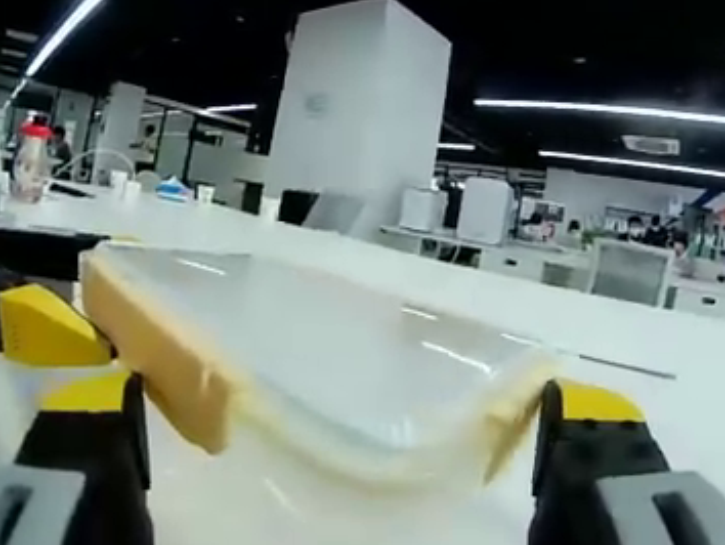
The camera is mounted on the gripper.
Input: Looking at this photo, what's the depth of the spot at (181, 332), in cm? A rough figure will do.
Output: 11 cm
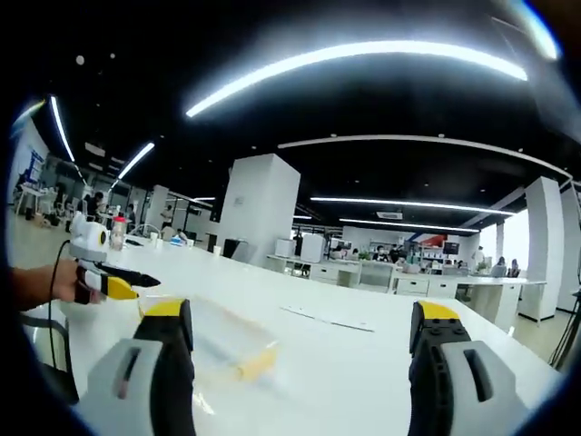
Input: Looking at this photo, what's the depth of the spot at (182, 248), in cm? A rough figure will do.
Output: 143 cm
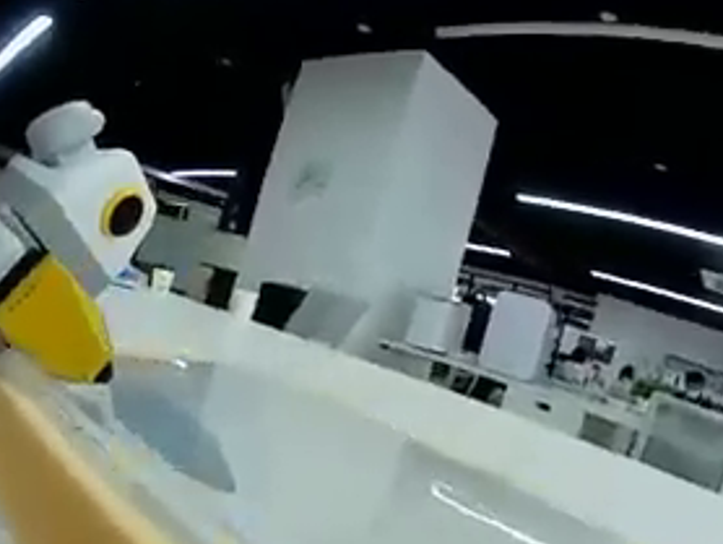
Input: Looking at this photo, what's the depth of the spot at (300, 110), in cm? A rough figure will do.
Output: 387 cm
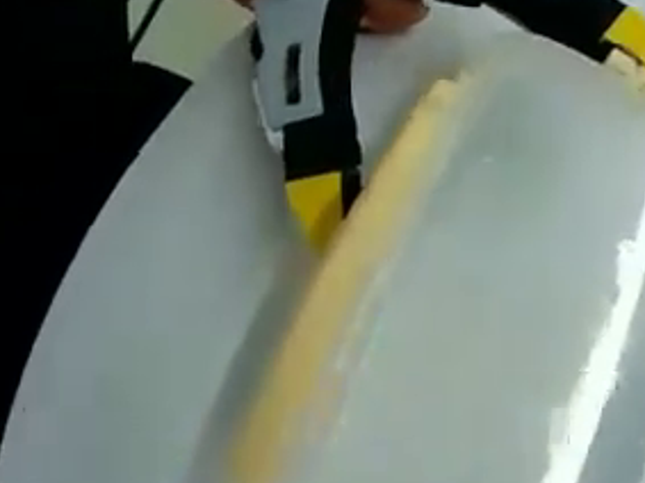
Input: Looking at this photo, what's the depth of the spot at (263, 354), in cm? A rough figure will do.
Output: 19 cm
